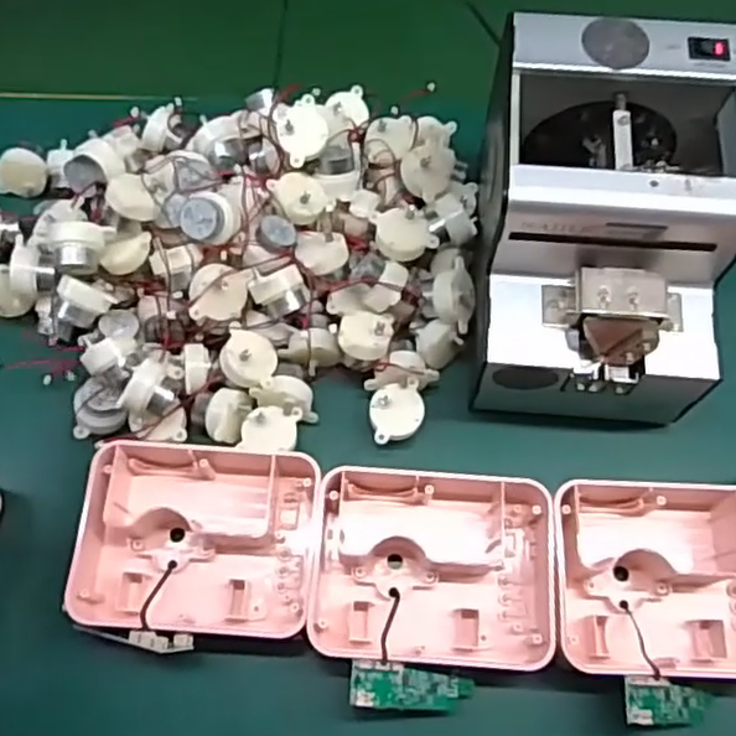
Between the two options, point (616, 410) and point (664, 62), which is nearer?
point (664, 62)

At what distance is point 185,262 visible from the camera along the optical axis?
46.0 cm

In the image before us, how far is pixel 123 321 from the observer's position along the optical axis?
18.95 inches

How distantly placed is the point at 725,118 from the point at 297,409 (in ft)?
0.927

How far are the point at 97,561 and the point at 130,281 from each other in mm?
171

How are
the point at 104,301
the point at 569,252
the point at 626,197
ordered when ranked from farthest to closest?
the point at 104,301 > the point at 569,252 > the point at 626,197

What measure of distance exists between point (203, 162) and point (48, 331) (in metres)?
0.144

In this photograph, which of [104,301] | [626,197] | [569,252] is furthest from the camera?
[104,301]

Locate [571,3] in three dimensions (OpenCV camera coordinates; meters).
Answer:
(0.214, -0.383, 0.815)

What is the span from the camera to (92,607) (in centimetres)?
43.0

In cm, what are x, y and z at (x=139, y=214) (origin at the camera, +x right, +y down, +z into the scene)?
(-13.3, -8.9, 45.2)

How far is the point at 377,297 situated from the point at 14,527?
0.263 meters

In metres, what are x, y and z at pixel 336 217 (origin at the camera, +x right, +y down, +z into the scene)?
(-0.020, -0.096, 0.498)

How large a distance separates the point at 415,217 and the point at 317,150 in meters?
0.076

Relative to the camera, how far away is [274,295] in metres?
0.456

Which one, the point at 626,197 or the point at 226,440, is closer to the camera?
the point at 626,197

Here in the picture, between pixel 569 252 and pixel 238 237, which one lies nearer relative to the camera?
pixel 569 252

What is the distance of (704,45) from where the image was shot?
401 mm

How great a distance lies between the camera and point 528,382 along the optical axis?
1.387 ft

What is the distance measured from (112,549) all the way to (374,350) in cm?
19.0

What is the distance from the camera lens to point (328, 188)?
0.493 metres

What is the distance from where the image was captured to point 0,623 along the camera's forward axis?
0.458m

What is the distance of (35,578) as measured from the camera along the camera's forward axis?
0.473 m
